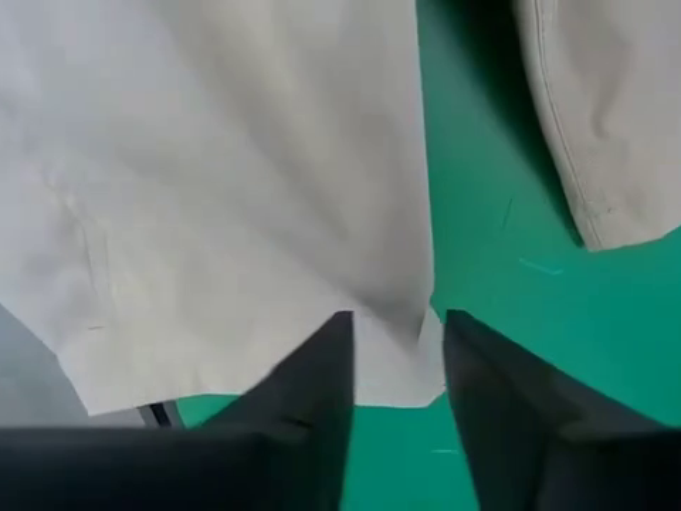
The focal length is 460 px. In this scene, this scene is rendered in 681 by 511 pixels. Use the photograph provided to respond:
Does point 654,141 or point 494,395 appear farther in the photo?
point 654,141

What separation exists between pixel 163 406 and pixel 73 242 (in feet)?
0.296

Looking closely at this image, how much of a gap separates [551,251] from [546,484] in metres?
0.150

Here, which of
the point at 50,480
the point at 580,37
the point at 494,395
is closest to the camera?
the point at 50,480

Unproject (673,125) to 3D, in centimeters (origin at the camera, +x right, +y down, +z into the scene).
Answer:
(13.2, -5.1, 17.4)

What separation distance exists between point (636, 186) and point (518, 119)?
56mm

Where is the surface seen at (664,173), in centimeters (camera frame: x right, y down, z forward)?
(13.2, -3.3, 18.0)

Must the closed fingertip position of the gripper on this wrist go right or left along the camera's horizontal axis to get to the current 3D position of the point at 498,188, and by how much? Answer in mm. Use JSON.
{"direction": "right", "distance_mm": 51}

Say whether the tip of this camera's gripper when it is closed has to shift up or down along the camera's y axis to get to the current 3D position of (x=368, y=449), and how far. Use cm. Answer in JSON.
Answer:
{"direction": "down", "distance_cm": 7.6}

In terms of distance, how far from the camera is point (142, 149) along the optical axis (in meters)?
0.186

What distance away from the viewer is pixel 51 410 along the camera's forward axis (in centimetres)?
22.7

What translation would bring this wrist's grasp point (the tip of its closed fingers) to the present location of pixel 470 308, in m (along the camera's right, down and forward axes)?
(0.043, 0.005, 0.095)

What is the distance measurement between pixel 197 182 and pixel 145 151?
2.3 centimetres

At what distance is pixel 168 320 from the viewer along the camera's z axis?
0.212m

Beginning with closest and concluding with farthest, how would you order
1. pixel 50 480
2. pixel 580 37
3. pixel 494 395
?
pixel 50 480, pixel 494 395, pixel 580 37

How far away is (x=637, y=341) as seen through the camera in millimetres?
202

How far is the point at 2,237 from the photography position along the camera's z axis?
0.654 feet

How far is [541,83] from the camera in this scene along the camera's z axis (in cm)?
16.7

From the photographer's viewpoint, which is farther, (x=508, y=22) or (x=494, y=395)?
(x=508, y=22)

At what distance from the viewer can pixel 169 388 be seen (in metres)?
0.224

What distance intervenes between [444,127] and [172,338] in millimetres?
152

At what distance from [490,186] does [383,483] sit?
0.155 metres

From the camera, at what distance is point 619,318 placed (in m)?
0.199

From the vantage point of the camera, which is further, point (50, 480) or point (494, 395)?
point (494, 395)

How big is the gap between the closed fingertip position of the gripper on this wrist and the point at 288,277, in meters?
0.103

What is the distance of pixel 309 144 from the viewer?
17.8cm

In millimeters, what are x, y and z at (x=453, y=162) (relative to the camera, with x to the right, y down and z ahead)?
(46, -38, 187)
